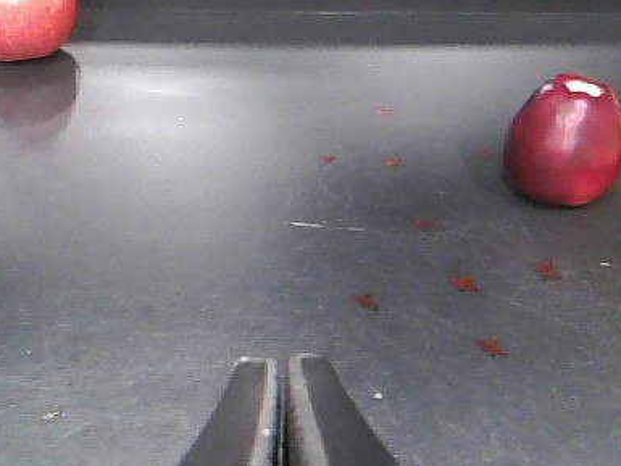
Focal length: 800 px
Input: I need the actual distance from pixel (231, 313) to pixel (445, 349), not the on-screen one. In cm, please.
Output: ~12.3 cm.
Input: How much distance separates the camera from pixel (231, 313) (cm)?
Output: ~46.0 cm.
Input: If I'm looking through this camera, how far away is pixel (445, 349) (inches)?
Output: ~17.7 in.
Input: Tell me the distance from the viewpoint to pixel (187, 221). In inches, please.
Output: ~20.9 in.
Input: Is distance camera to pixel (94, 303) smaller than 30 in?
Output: Yes.
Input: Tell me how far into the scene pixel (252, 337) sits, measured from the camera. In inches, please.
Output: ~17.6 in.
